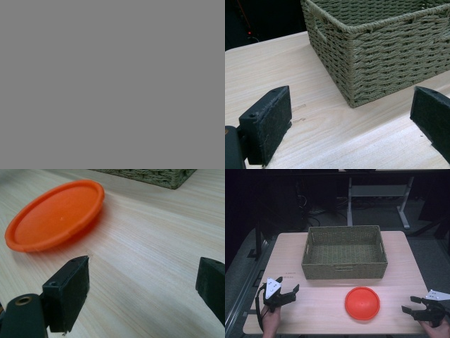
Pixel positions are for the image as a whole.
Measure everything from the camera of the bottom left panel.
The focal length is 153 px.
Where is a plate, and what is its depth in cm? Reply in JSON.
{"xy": [56, 214], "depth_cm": 23.9}
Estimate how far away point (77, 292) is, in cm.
7.7
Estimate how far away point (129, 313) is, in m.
0.130
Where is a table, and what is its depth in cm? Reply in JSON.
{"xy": [175, 239], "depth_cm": 16.4}
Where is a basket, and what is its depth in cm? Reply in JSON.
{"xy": [151, 176], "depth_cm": 22.6}
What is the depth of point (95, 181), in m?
0.286
